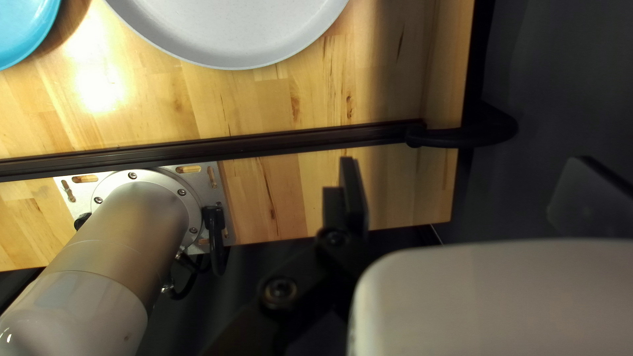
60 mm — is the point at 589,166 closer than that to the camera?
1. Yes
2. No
2. No
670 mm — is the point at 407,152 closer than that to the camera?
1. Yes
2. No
1. Yes
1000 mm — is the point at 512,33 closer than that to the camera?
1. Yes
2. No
1. Yes
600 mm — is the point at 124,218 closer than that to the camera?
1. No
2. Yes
2. Yes
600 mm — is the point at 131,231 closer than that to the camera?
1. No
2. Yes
2. Yes
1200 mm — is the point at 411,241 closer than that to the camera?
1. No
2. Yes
2. Yes
